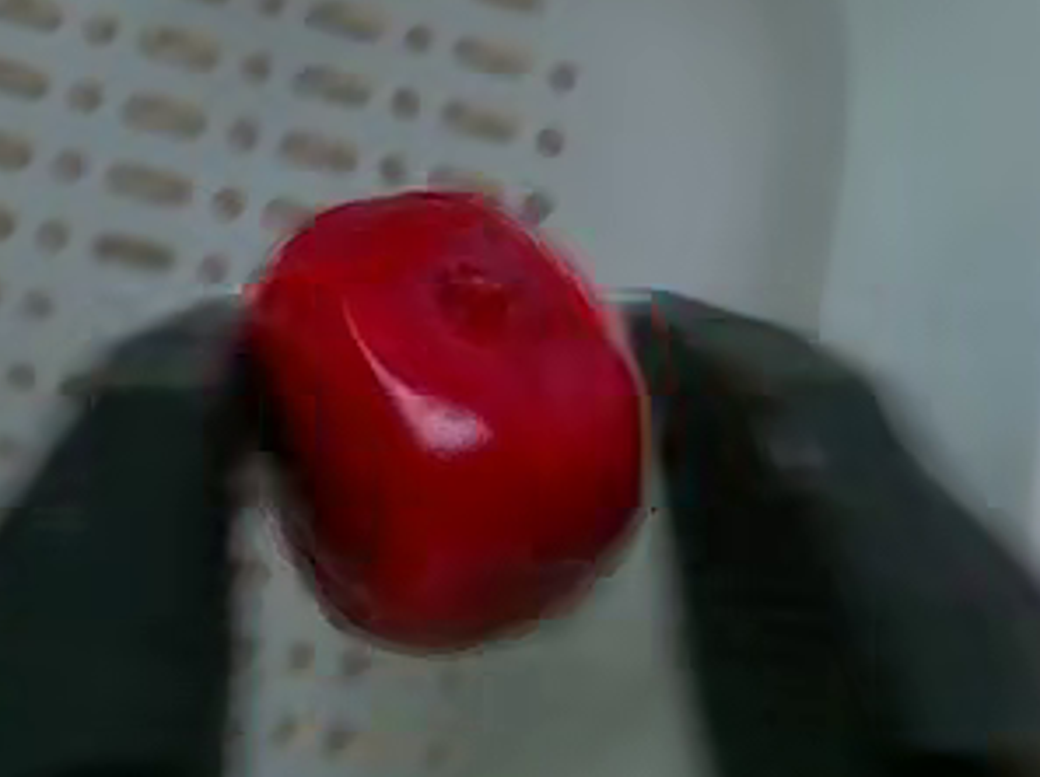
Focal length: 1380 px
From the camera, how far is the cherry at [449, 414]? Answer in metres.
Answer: Roughly 0.082m from the viewpoint.
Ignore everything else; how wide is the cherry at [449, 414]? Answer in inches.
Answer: Roughly 0.9in.
